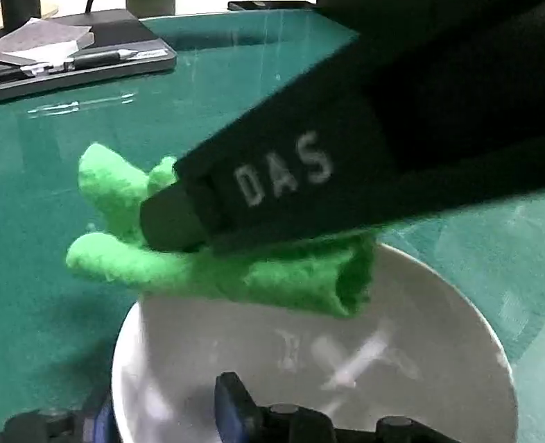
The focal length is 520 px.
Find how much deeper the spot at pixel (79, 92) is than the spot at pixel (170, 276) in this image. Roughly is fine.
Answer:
approx. 234 mm
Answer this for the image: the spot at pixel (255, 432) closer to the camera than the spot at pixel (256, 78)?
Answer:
yes
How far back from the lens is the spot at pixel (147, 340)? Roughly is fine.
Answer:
approx. 137 mm
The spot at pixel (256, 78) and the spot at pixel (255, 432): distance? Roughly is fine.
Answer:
approx. 355 mm
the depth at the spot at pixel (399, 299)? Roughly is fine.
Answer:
approx. 172 mm
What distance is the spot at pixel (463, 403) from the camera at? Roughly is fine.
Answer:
approx. 150 mm
